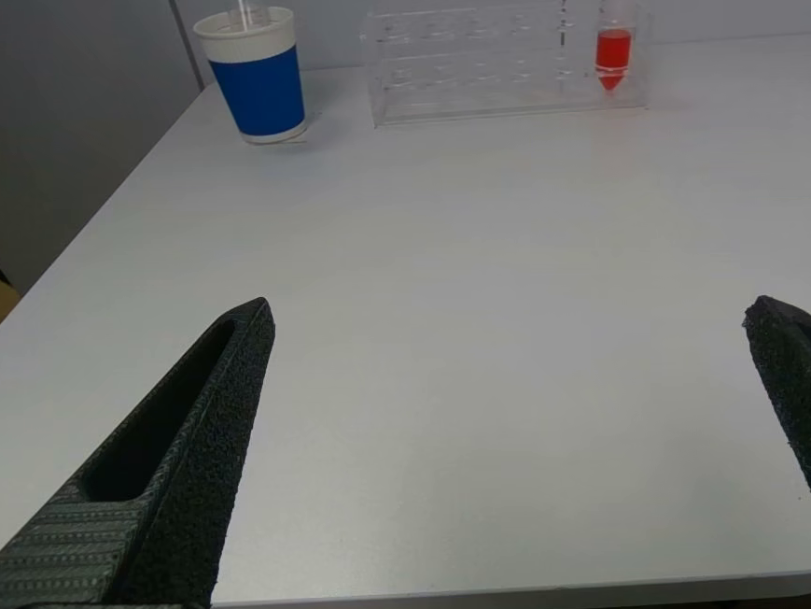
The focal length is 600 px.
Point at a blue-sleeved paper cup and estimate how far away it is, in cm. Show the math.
Location: (249, 45)
Edge pixels: (217, 81), (298, 71)
Size in the image = √((298 − 217)² + (81 − 71)²) = 82 px
Real size ≈ 6.6 cm
Distance = focal length × real size / size in the image = 600 × 6.6 / 82 = 48.3 cm
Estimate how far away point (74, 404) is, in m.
0.299
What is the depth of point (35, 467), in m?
0.270
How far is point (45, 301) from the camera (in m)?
0.368
